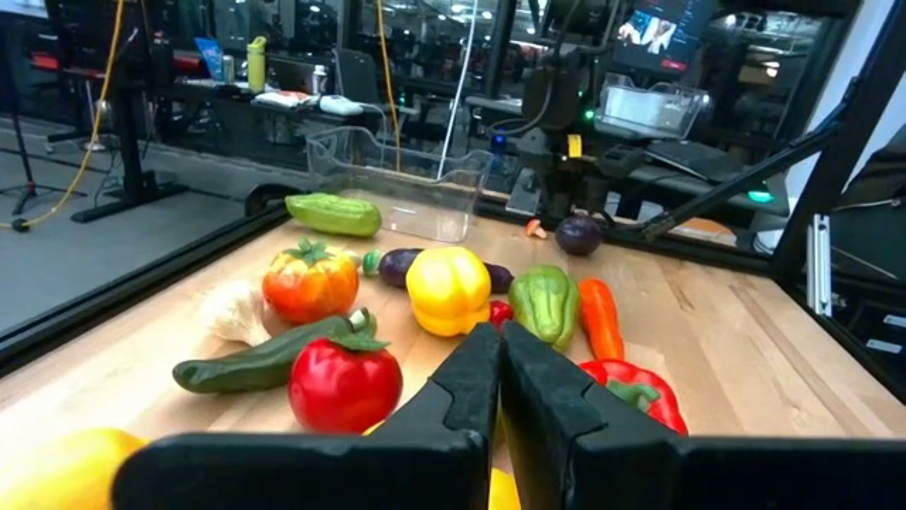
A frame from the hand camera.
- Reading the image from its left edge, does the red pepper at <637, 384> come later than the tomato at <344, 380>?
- yes
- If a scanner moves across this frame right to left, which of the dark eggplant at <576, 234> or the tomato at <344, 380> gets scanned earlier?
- the dark eggplant
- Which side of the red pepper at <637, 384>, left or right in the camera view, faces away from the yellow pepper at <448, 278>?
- right
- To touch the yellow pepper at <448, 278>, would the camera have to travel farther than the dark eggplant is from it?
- no
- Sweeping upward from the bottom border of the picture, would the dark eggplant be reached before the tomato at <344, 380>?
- no
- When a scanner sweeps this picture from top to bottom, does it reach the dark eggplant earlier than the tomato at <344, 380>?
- yes
